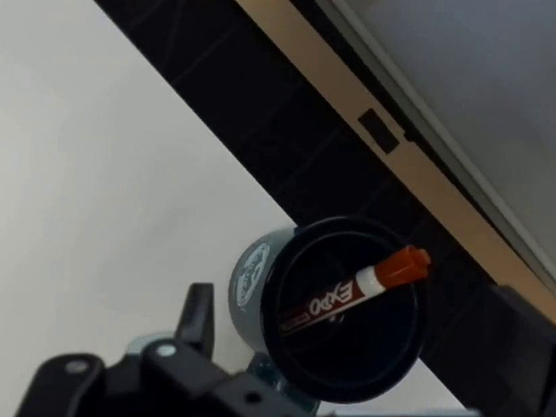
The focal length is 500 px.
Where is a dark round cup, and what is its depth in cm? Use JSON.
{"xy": [343, 359], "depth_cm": 31.4}
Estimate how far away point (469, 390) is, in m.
1.34
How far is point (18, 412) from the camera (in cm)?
9.4
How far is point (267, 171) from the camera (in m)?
1.17
